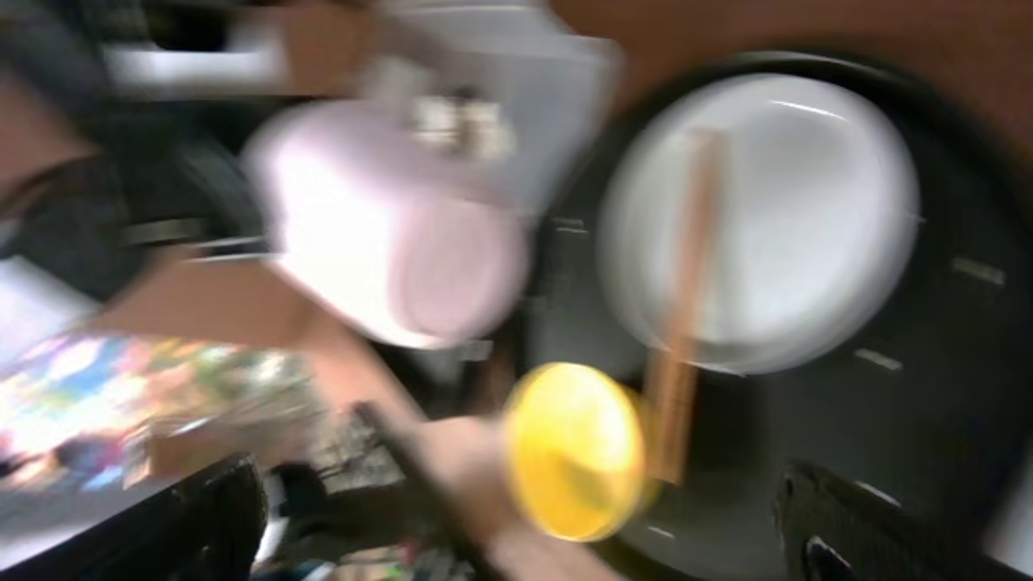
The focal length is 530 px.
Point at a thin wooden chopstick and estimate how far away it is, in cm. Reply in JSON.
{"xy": [672, 373], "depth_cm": 33.7}
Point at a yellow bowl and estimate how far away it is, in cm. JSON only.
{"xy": [575, 443], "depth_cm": 42.1}
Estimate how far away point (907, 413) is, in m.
0.264
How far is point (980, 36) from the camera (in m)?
0.272
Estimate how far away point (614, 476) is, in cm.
39.2
